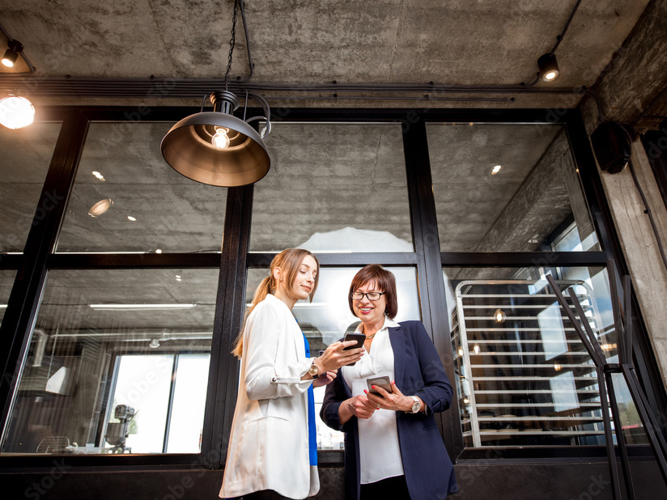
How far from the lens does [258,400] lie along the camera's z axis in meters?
1.56

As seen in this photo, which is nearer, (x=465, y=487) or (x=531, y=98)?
(x=465, y=487)

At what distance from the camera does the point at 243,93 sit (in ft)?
11.1

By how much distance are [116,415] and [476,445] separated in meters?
2.55

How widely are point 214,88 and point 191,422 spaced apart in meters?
2.36

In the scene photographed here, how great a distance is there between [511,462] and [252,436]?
1708 mm

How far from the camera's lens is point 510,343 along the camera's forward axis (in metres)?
2.84

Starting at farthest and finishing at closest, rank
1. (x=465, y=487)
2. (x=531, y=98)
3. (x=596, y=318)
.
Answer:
(x=531, y=98) > (x=596, y=318) > (x=465, y=487)

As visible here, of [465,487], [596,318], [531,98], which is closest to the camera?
[465,487]

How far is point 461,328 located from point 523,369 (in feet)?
1.49

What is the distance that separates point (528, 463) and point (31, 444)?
2.84 meters

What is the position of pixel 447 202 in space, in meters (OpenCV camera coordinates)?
(0.86, -0.36, 3.28)

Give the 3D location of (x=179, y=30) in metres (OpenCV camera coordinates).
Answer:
(-1.04, -1.49, 3.06)

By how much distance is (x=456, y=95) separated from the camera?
3.47m

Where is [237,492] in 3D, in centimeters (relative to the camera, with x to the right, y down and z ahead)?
(-30, 76, 143)

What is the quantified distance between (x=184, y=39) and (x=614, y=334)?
11.6ft

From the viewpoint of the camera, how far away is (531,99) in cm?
351

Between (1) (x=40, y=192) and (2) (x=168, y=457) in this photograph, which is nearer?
(2) (x=168, y=457)

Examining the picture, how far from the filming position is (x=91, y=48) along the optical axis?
10.6ft

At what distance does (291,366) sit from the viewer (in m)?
1.55

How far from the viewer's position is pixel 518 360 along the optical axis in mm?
2791

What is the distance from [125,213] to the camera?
3.43m
